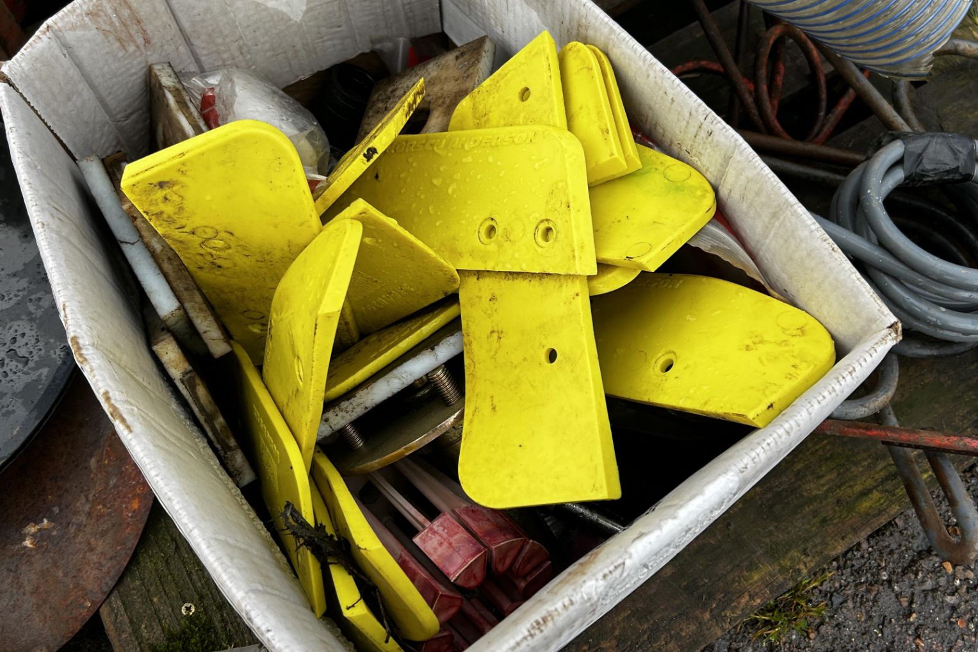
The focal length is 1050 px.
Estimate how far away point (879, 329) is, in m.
0.615
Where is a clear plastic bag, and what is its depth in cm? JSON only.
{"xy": [262, 107], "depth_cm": 75.9}
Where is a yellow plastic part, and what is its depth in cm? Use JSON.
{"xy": [278, 470], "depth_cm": 65.6}
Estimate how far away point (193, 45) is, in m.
0.797
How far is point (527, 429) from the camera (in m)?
0.651
